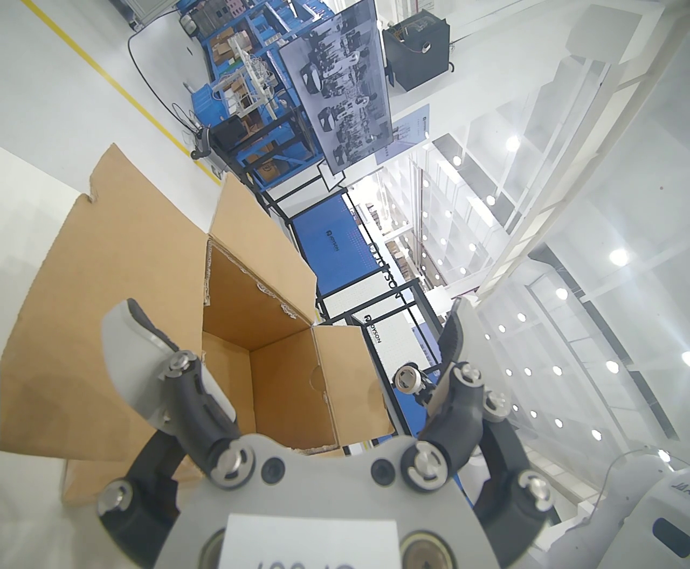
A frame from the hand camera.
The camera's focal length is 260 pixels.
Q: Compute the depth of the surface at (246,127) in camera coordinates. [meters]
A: 2.451 meters
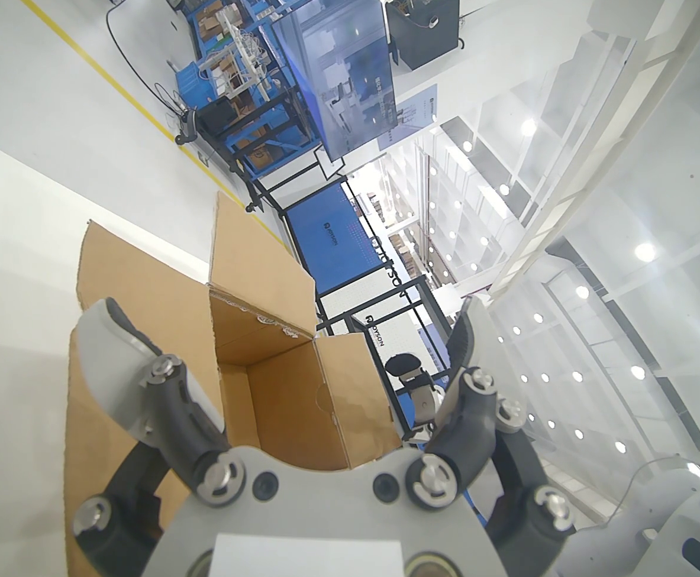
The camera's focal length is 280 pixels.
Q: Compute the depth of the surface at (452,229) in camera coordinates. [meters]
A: 6.956 meters
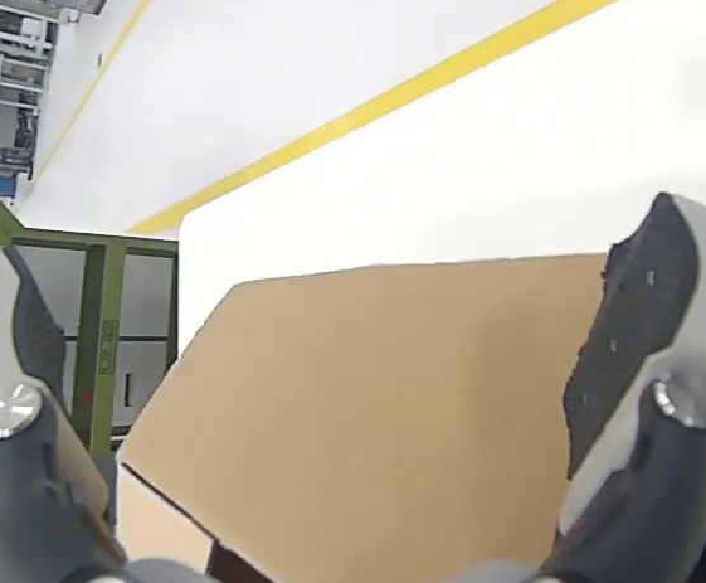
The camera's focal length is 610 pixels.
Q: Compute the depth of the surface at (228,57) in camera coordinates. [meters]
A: 2.301 meters
